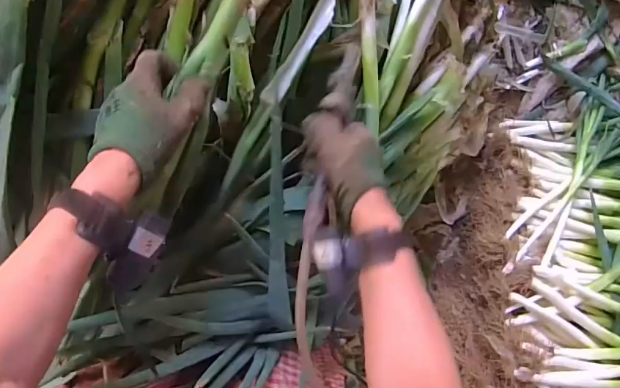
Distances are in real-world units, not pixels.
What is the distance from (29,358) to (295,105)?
456 millimetres

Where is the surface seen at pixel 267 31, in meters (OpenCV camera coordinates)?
(-0.047, -0.201, 0.534)

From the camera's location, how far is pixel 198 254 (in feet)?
1.774

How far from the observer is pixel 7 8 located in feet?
1.019

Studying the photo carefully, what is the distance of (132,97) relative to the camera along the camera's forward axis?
355 millimetres

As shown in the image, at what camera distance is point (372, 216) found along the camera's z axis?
0.442 m

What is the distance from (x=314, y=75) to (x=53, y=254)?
1.401 feet

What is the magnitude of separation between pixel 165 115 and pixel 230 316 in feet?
0.990

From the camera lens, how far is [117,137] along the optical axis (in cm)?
34.2

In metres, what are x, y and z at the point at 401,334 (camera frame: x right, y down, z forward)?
(0.088, 0.125, 0.393)

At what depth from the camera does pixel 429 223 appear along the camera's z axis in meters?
1.203

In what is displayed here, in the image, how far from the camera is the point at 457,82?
2.378 feet

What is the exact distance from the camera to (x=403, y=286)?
414 mm

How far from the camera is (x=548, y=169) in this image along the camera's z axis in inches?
42.13

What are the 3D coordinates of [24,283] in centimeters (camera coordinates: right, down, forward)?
(-19.5, 6.3, 26.4)

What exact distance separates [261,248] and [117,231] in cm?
25.0
